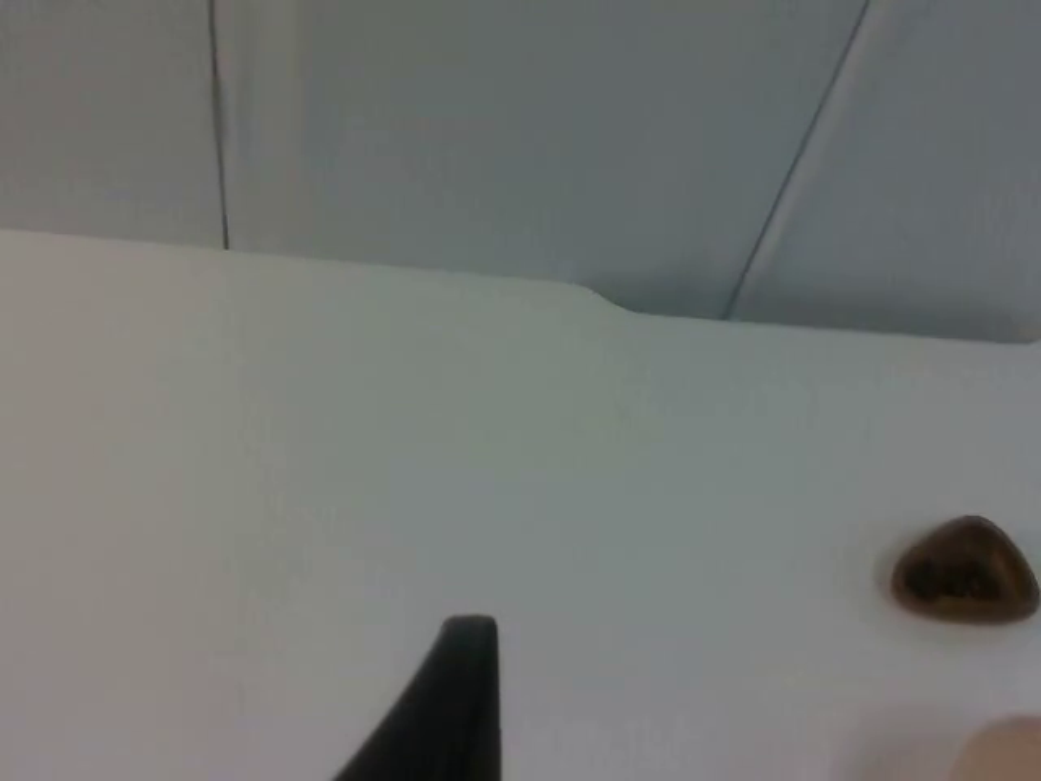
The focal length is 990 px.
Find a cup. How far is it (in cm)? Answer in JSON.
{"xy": [963, 570], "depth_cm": 62.5}
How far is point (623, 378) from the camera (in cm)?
71.6
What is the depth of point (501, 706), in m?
0.538
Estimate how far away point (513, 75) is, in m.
0.625
